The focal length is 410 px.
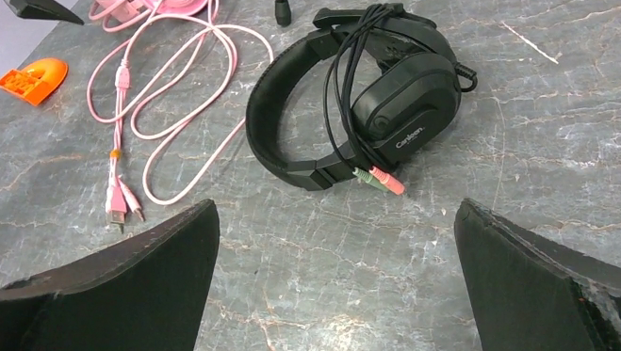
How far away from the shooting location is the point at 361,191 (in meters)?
0.325

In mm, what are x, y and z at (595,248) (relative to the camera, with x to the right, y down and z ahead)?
(178, 46, 242)

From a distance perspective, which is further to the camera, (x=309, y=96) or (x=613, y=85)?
(x=309, y=96)

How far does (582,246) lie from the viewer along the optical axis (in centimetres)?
24.5

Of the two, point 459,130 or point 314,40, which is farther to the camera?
point 314,40

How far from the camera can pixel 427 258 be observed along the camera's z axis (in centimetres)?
28.0

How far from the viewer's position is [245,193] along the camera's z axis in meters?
0.370

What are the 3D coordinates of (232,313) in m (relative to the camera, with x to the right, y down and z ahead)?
(-0.059, 0.105, 0.318)

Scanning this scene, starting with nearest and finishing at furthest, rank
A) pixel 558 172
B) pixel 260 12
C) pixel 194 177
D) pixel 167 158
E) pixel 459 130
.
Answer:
pixel 558 172, pixel 459 130, pixel 194 177, pixel 167 158, pixel 260 12

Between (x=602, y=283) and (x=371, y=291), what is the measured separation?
0.224 metres

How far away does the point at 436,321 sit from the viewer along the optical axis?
0.850ft

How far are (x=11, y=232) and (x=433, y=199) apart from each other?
454mm

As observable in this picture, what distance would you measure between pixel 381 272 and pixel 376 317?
3.1 cm

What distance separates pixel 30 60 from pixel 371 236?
2.124 ft

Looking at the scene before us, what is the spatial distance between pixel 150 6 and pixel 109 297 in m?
0.515

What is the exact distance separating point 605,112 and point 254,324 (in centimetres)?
30.0

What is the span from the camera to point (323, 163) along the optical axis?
292 mm

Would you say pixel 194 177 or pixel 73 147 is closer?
pixel 194 177

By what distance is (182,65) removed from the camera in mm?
505

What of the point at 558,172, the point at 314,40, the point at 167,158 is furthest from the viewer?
the point at 167,158

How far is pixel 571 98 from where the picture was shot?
0.293m

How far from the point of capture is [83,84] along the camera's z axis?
1.874 ft

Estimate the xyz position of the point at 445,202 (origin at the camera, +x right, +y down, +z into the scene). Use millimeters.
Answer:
(99, 20, 293)
